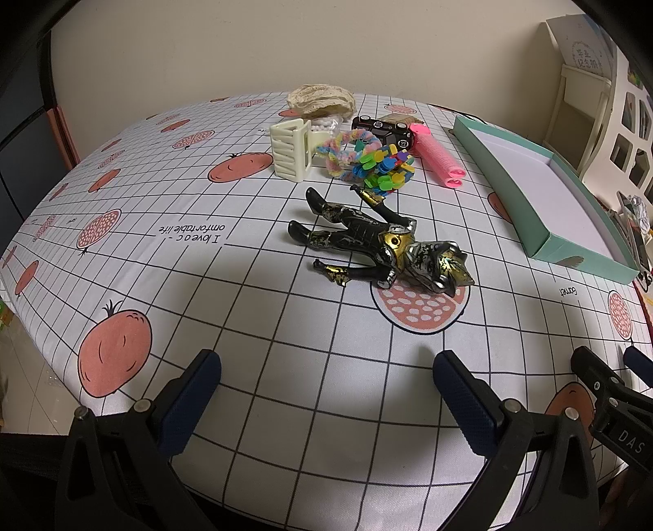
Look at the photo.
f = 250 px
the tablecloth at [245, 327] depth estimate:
12.4 cm
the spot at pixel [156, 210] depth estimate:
19.4 cm
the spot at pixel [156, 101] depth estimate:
56.8 cm
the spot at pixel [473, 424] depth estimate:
6.5 cm
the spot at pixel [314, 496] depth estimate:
7.5 cm
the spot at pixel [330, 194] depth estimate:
19.4 cm
